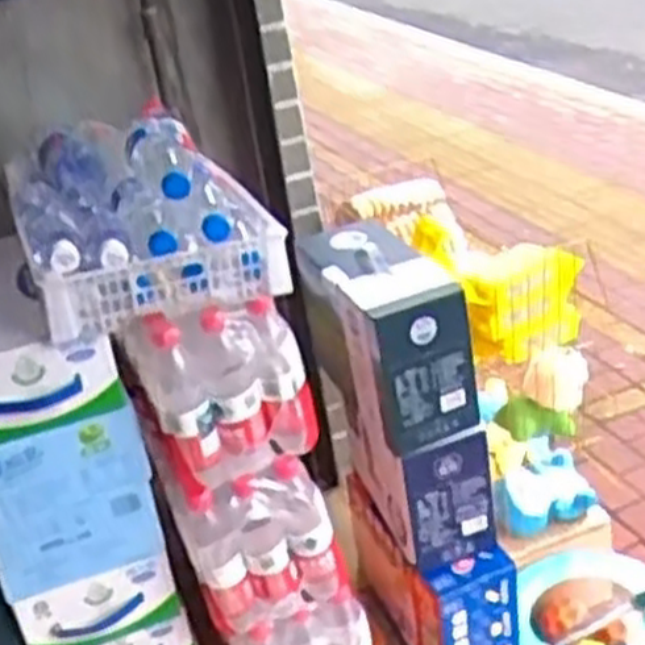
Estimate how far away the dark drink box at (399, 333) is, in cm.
145.7
